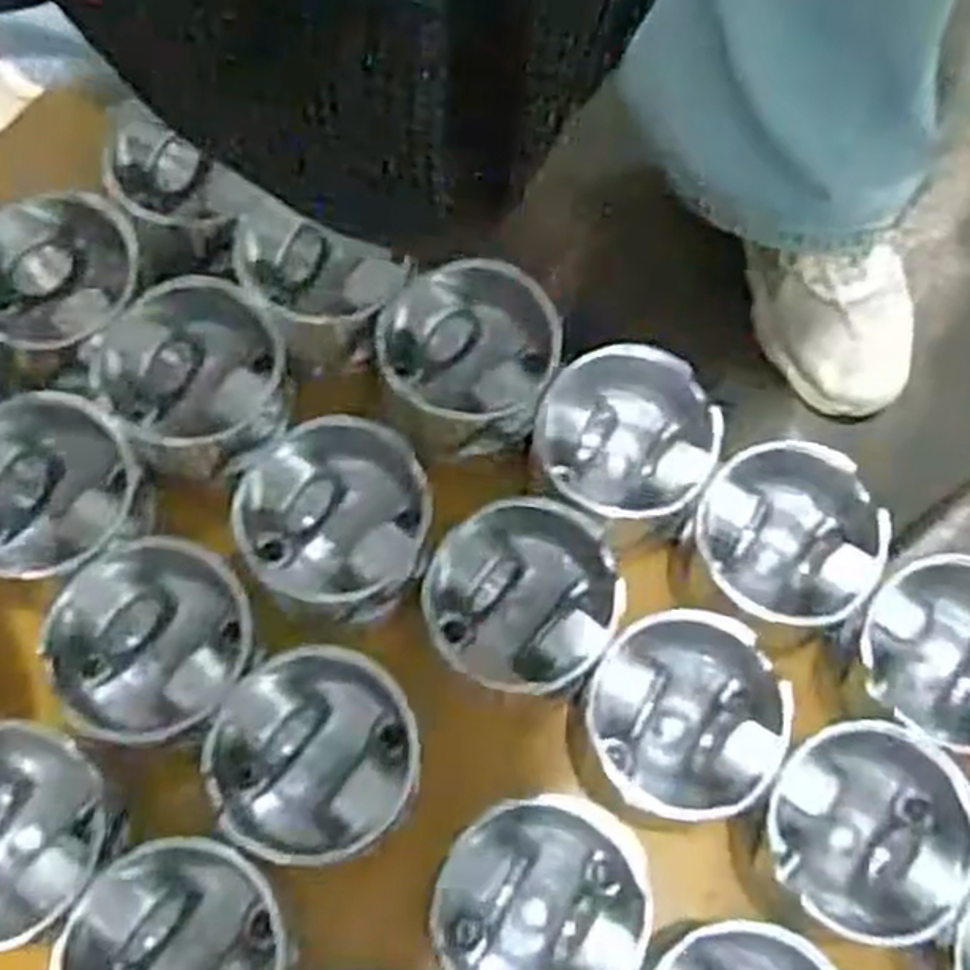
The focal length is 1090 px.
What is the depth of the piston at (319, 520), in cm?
53.2
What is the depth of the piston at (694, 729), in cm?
50.0
